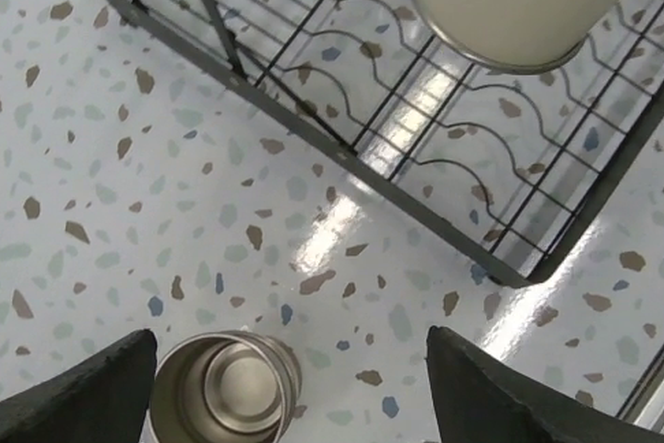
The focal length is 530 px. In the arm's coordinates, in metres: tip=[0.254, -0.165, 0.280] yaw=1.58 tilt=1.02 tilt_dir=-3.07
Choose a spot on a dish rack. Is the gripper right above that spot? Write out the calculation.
Dish rack: at (293, 8)
Spot straight below the gripper: (341, 341)
Error right in the image ~ -0.038 m
Error up in the image ~ 0.270 m
Image right, in the arm's axes = (cos(yaw), sin(yaw)) = (cos(1.58), sin(1.58)) = (-0.009, 1.000)
Image up, in the arm's axes = (-sin(yaw), cos(yaw)) = (-1.000, -0.009)
Move = error right * image right + error up * image up = -0.038 * (-0.009, 1.000) + 0.270 * (-1.000, -0.009) = (-0.270, -0.040) m
New position = tip + move = (0.254, -0.165) + (-0.270, -0.040) = (-0.016, -0.205) m
Length of the move = sqrt((-0.270)**2 + (-0.040)**2) = 0.273 m
Lined up (within 0.02 m)? 0.273 >= 0.02, so no
